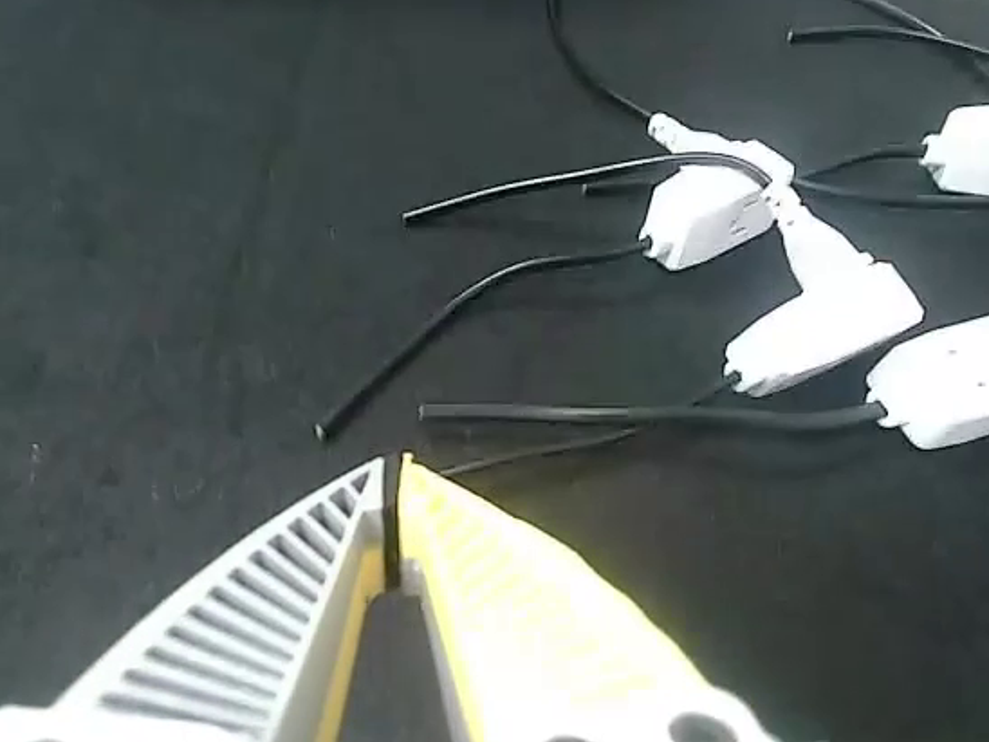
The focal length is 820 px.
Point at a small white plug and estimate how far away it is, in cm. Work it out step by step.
Pixel: (953, 387)
Edge pixels: (943, 329), (976, 438)
Size in pixels = sqrt((976 - 943)^2 + (438 - 329)^2) = 114 px
True size: about 3.1 cm
Distance from the camera = focal length * true size / size in pixels = 820 * 3.1 / 114 = 22.3 cm
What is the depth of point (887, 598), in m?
0.21
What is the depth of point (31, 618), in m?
0.20
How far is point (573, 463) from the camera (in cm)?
23.0
